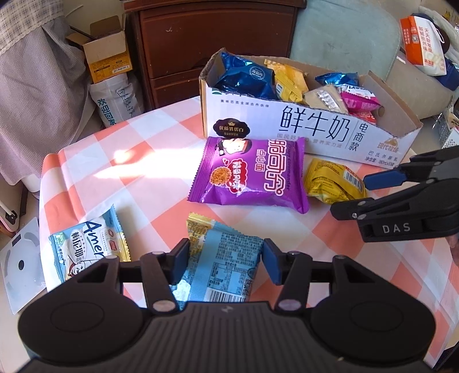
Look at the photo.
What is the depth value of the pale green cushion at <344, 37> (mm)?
365 millimetres
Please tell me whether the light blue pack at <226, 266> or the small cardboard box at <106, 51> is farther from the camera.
The small cardboard box
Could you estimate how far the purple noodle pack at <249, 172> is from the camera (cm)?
19.7 centimetres
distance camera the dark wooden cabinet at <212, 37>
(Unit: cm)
42.9 centimetres
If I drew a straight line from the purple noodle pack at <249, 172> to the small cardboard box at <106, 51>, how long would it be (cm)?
54.4 centimetres
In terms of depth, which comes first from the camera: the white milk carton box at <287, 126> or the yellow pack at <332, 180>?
The yellow pack
